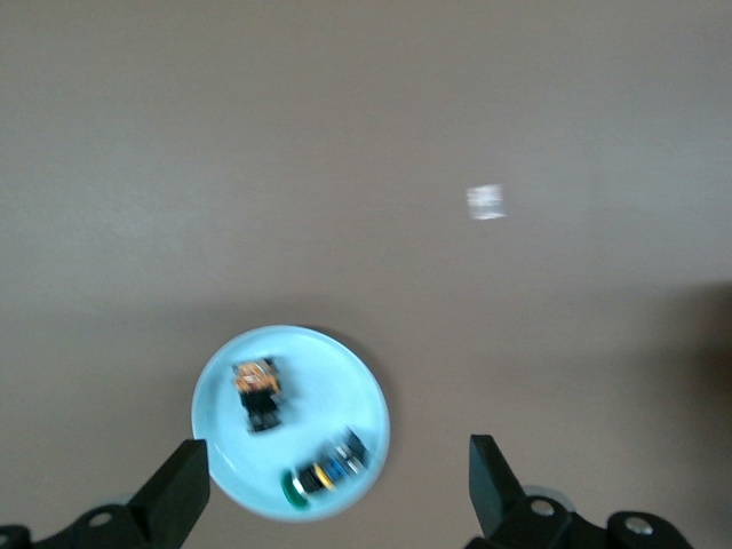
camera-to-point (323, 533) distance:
0.450 m
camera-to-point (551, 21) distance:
0.395 m
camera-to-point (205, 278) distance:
0.438 m
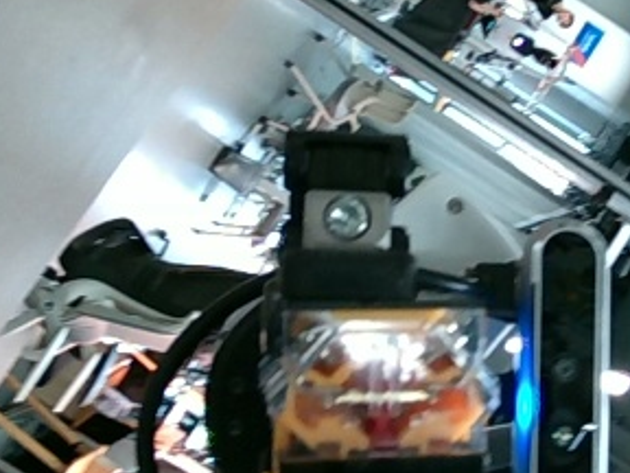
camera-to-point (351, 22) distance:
1.412 m
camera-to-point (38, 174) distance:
1.181 m
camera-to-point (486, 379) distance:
0.180 m
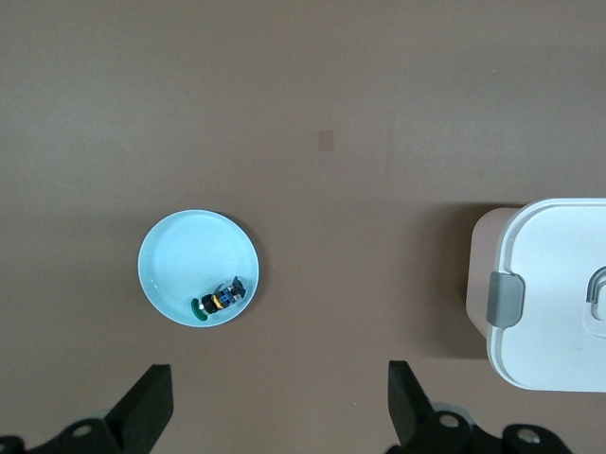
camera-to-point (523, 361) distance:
0.441 m
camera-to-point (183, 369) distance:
0.599 m
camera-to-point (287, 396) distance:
0.607 m
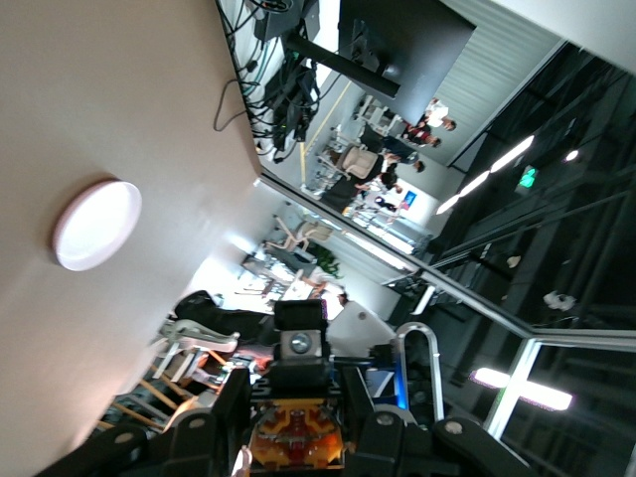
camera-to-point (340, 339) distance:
0.275 m
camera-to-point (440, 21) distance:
0.819 m
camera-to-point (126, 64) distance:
0.575 m
